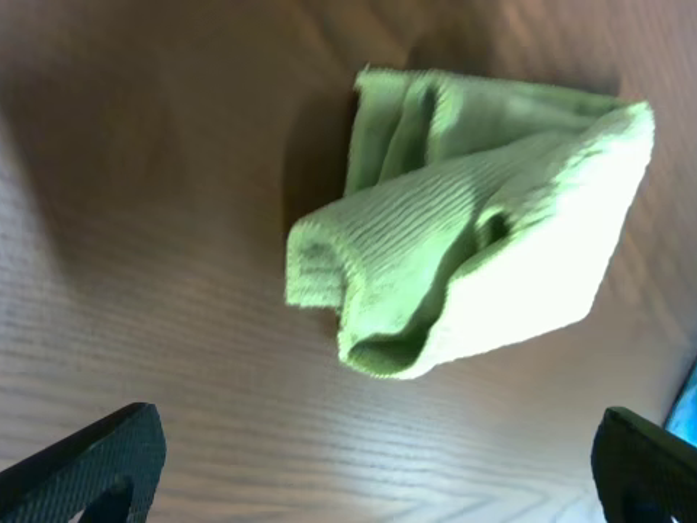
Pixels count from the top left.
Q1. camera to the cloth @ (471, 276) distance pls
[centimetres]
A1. around 15.1 cm

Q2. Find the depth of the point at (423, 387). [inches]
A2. around 9.8 in

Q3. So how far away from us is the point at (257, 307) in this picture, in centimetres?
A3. around 17.5 cm

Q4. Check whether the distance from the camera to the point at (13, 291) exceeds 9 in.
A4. nope

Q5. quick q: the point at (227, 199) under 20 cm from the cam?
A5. yep

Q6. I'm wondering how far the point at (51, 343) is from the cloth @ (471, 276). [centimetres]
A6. around 12.8 cm

